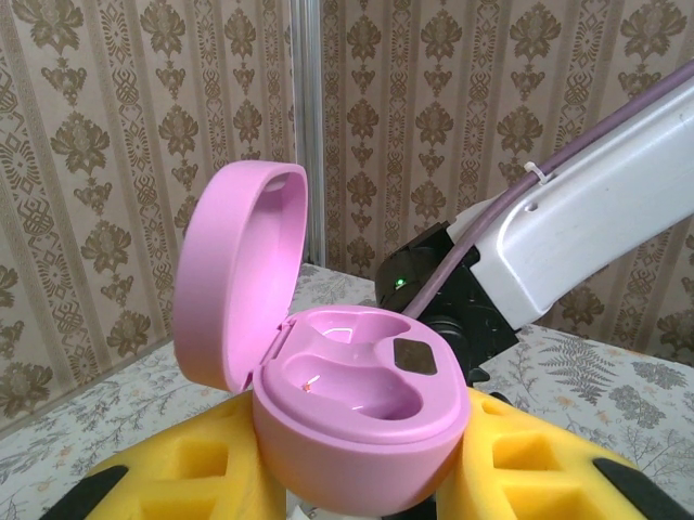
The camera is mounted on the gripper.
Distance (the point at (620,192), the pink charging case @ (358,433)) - 19.8cm
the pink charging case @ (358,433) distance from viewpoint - 6.0cm
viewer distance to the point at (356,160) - 82.7cm
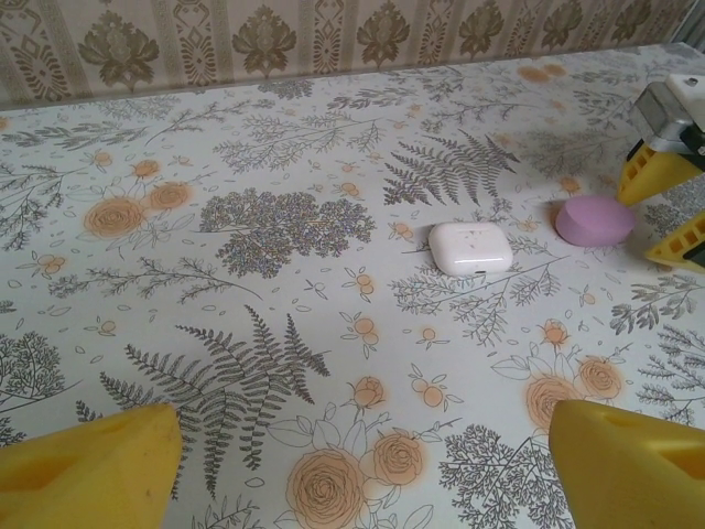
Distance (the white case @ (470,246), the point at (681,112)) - 14.5cm
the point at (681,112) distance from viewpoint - 25.0cm
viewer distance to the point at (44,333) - 25.1cm
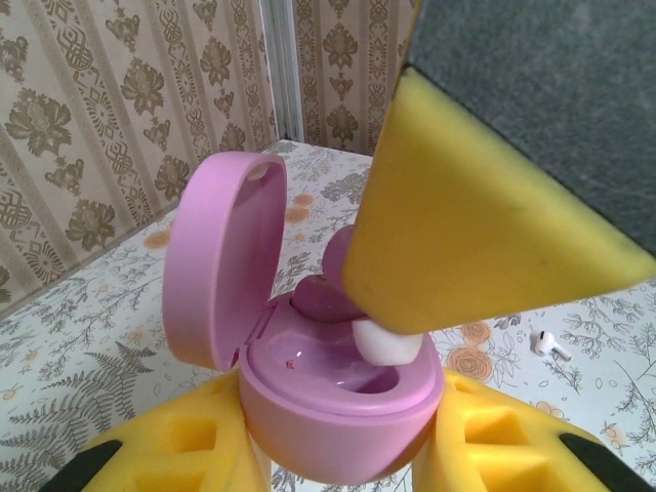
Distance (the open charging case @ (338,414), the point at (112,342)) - 40.2cm
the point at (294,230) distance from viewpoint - 52.9cm
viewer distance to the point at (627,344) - 36.1cm
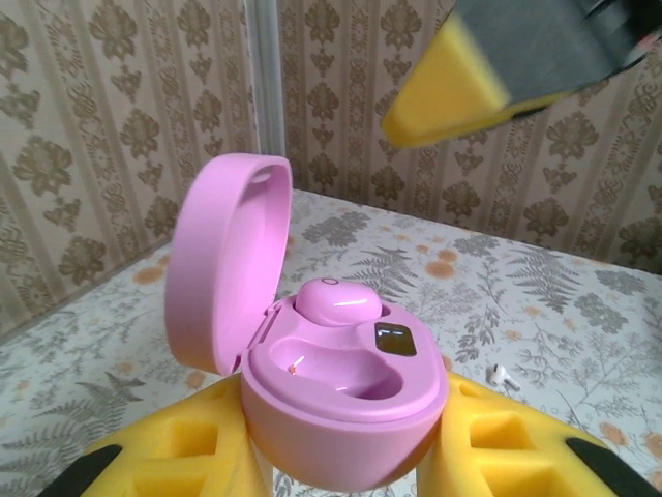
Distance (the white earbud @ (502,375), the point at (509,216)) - 36.5cm
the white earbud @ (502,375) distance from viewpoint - 40.4cm
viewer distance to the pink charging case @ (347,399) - 6.3cm
